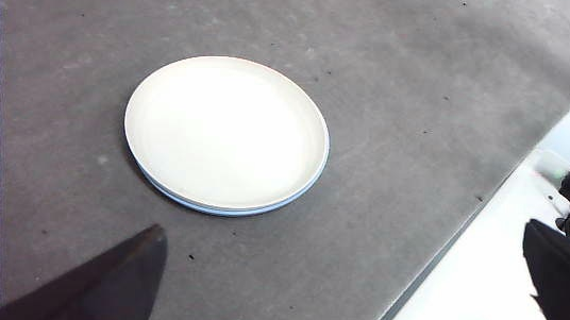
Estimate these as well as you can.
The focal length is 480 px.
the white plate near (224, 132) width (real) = 210 millimeters
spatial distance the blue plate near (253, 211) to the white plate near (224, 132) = 105 millimeters
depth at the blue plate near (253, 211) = 471 millimeters
